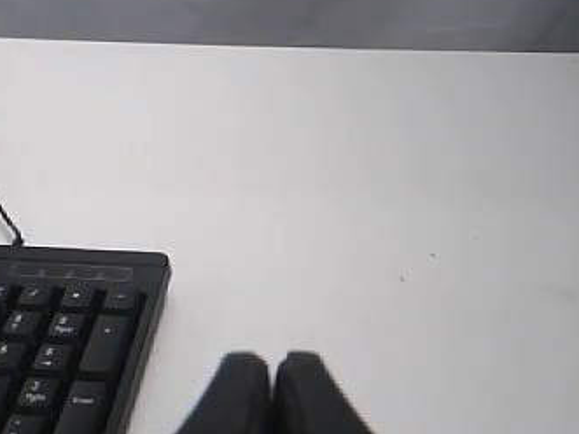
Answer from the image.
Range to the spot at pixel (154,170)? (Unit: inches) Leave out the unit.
20.6
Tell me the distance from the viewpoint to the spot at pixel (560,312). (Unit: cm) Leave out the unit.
41.6
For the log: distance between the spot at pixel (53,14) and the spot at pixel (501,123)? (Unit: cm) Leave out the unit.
58.0
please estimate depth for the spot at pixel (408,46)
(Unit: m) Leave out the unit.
0.974
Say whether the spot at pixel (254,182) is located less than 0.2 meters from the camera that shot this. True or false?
False
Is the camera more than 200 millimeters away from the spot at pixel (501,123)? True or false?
True
